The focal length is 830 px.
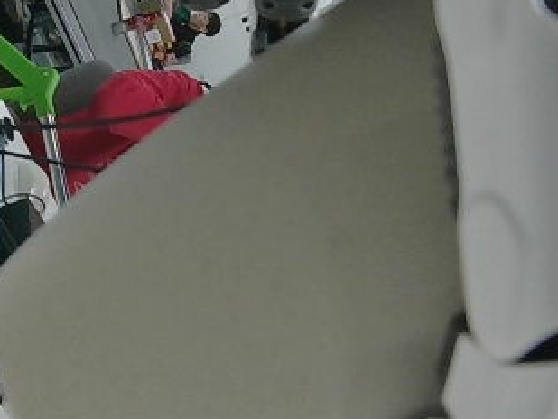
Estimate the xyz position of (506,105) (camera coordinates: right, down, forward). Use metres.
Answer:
(0.021, -0.010, 0.078)

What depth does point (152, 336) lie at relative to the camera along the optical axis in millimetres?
115

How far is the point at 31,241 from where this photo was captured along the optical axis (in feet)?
0.429

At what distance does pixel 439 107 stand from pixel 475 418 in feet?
0.121

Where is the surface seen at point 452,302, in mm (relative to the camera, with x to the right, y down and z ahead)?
(21, 11, 108)

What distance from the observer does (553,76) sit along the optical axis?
0.244ft

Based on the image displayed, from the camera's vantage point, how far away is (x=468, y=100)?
3.21 inches

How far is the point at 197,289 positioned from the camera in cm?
11.3

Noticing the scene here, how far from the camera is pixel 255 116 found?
0.114 m

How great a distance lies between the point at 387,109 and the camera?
0.107 m

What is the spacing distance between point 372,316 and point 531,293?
1.19 inches

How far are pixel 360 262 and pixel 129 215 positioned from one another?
3.3 cm

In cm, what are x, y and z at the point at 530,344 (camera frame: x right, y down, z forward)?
(2.4, 1.3, 8.4)

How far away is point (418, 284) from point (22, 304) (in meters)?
0.058

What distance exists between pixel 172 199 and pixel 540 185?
53 millimetres

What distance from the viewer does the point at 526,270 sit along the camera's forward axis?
0.081 metres

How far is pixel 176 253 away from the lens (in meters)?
0.114

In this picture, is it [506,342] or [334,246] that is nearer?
[506,342]

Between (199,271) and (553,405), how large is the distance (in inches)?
1.84

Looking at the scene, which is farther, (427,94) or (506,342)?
(427,94)
